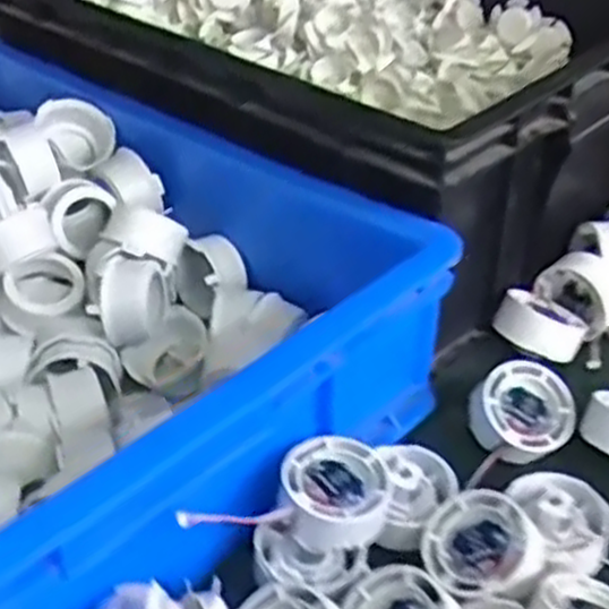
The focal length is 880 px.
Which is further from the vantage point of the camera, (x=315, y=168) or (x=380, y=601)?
(x=315, y=168)

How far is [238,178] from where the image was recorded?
57.6cm

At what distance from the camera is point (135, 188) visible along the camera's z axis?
0.588 m

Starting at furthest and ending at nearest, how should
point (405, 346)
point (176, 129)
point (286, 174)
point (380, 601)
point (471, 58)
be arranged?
point (471, 58) > point (176, 129) > point (286, 174) > point (405, 346) > point (380, 601)

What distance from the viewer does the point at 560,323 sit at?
551mm

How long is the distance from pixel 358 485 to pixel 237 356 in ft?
0.380

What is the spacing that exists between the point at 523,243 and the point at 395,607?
0.862ft

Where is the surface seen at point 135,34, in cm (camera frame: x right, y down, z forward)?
(-11.7, -18.6, 62.1)

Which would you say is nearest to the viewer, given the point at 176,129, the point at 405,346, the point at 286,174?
the point at 405,346

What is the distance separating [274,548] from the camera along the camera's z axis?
443 millimetres

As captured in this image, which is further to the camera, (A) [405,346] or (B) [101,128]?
(B) [101,128]

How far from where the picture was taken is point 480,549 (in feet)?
1.382

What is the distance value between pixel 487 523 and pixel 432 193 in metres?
0.173

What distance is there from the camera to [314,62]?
0.649 meters

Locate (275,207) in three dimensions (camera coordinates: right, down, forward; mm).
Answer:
(-18, -61, 561)

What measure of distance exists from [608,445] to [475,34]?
369 mm

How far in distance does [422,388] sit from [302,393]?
0.112 metres

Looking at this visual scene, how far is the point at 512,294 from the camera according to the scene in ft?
1.831

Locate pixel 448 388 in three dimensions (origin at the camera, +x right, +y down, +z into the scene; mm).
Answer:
(86, 50, 525)

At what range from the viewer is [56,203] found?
1.859 feet

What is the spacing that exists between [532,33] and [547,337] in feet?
0.906

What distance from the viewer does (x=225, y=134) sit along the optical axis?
58.6 centimetres

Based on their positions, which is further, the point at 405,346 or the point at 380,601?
the point at 405,346
